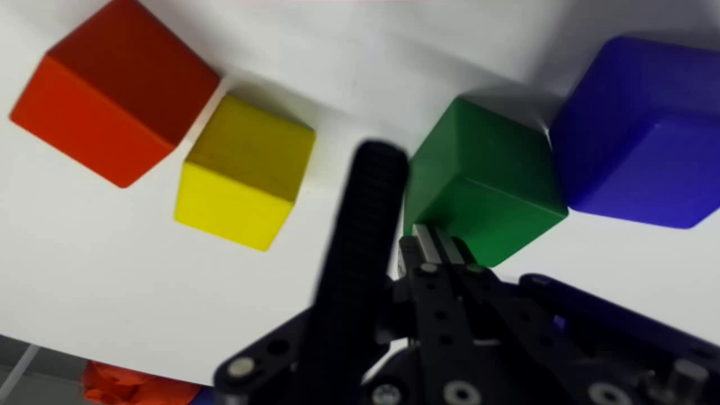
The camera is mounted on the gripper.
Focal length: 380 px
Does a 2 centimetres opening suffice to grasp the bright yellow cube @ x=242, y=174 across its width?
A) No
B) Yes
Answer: A)
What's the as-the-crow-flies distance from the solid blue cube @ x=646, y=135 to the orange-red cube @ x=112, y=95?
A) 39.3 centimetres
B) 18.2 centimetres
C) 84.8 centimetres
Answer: B)
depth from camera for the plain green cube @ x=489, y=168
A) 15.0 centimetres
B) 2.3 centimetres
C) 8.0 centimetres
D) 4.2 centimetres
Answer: A)
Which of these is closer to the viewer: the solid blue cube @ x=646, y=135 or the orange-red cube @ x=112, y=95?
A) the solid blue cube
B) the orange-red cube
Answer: A)
